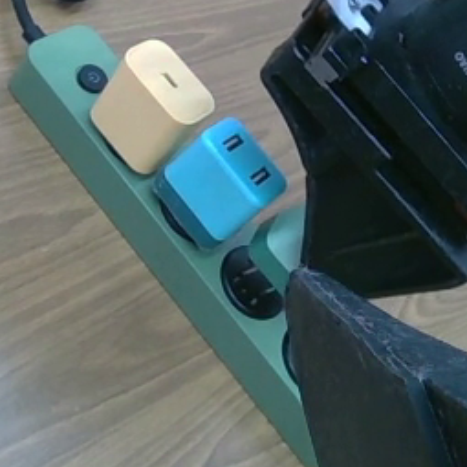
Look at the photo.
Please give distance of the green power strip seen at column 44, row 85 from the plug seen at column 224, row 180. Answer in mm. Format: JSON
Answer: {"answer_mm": 103}
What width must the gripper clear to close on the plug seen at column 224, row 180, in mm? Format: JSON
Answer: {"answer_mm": 51}
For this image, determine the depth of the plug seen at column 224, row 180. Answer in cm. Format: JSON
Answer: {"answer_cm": 29.6}
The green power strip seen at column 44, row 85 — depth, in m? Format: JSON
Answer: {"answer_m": 0.341}
